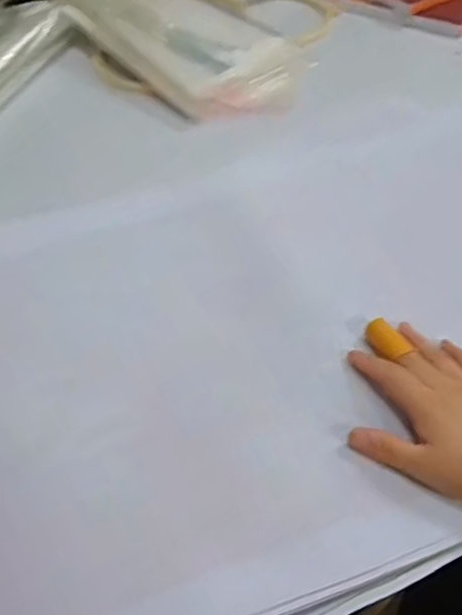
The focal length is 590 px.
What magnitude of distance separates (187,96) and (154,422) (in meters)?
0.478

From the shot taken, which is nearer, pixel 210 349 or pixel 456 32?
pixel 210 349

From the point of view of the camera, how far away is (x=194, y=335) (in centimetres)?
51.5

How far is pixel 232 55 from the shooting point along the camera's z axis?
2.670ft

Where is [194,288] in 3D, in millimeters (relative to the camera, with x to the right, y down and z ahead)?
(-34, -17, 553)

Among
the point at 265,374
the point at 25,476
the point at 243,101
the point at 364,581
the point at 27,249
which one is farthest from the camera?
the point at 243,101

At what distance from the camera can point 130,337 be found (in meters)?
0.523

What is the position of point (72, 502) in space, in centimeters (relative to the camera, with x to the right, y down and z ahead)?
(-11.0, 13.6, 40.9)

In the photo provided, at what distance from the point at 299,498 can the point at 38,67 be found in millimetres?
662

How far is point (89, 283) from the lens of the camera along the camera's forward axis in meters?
0.573

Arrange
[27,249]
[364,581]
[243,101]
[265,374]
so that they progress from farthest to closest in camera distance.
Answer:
[243,101], [27,249], [265,374], [364,581]

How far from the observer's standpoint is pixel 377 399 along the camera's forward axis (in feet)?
1.498

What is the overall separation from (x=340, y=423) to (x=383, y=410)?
3.6cm

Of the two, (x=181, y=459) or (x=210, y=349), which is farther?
(x=210, y=349)

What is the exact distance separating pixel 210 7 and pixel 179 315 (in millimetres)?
519

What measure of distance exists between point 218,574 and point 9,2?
0.861 meters

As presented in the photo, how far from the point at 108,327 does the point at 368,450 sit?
0.827 feet

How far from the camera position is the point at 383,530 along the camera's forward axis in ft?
1.282

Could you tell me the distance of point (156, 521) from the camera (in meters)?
0.404

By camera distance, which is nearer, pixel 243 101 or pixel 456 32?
pixel 243 101

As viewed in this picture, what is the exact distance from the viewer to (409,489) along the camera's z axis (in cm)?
40.3

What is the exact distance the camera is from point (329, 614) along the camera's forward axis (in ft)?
1.201

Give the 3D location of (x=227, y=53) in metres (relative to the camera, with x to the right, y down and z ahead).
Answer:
(-0.004, -0.337, 0.813)
